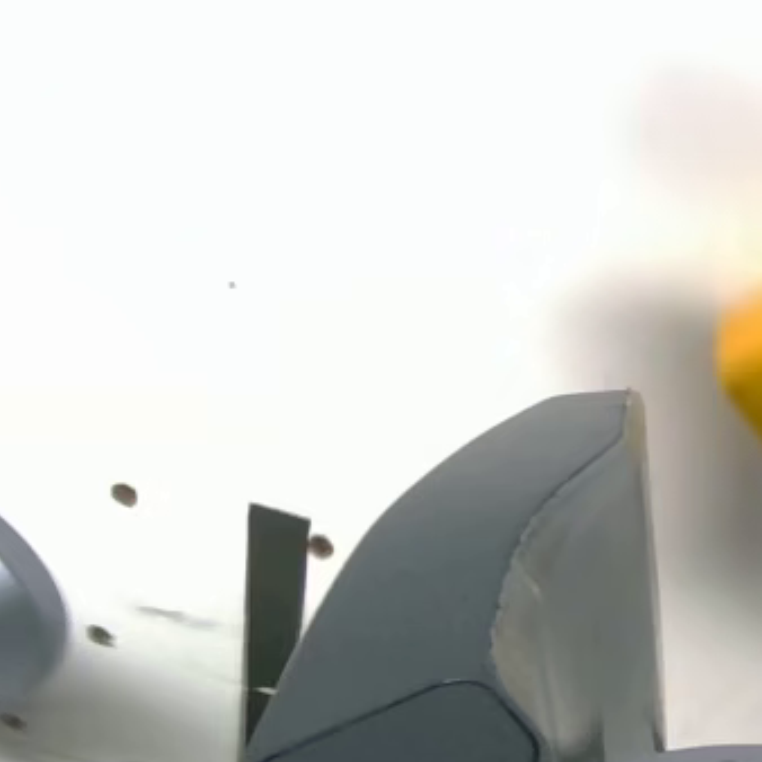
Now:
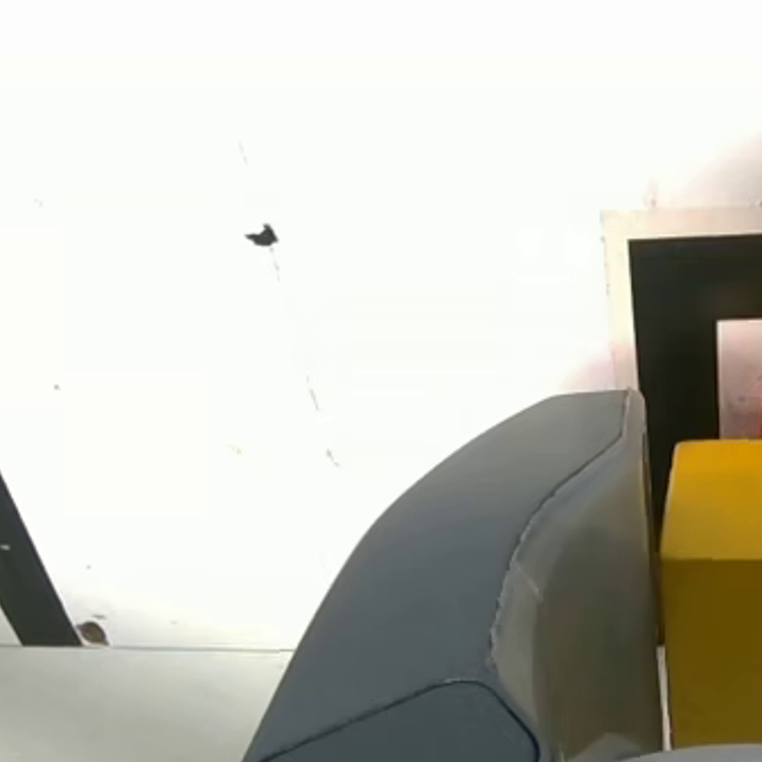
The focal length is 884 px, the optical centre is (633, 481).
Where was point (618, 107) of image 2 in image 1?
out of view
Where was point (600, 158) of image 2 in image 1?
out of view
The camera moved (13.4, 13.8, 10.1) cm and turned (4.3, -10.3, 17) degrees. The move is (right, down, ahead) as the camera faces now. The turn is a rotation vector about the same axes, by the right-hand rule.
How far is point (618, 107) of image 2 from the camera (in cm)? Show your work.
Match in image 1: out of view, so can't triangulate
Depth ≈ 17.2 cm
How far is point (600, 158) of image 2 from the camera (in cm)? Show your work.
Match in image 1: out of view, so can't triangulate
Depth ≈ 17.7 cm
